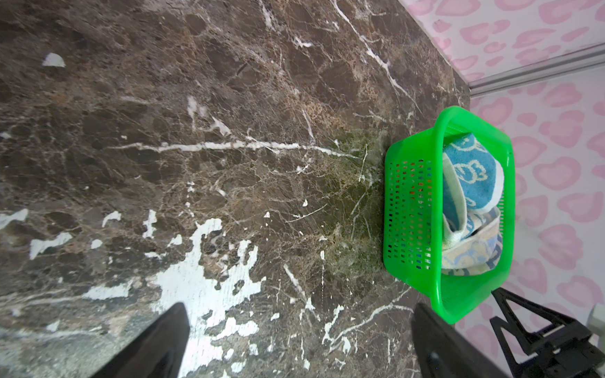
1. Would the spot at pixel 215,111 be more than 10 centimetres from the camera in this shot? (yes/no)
Yes.
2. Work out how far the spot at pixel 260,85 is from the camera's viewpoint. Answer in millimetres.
239
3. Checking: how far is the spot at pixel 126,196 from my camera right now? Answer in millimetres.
172
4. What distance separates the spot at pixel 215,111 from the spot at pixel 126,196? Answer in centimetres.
9.7
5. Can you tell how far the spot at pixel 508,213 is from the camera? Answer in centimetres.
49.2
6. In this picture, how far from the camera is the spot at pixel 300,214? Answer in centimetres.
27.4
